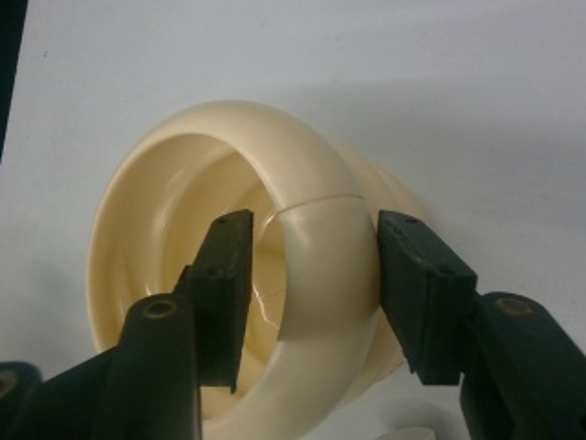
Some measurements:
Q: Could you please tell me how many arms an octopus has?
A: An octopus has eight arms.
Q: What is the depth value of point <75, 305>?
A: Approx. 0.306 m.
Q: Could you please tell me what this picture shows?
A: The picture shows a dark two-fingered gripper around the rim of a glossy cream-coloured container on a pale surface.
Q: Please estimate how far point <345, 200> lies from the holder at <295, 184>.
A: Approx. 0.013 m.
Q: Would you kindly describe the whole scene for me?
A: A hollow, cream-coloured container with a thick rounded rim is on a plain, pale surface. Two dark gripper fingers reach in from the bottom of the view, one inside the opening and one outside the rim. Part of another pale object is just visible at the bottom edge, and there is a dark strip in the upper left corner.
Q: Quick one: the holder at <295, 184> nearer the lens than point <350, 123>?
A: Yes.
Q: Let me know the depth of point <449, 351>.
A: Approx. 0.075 m.
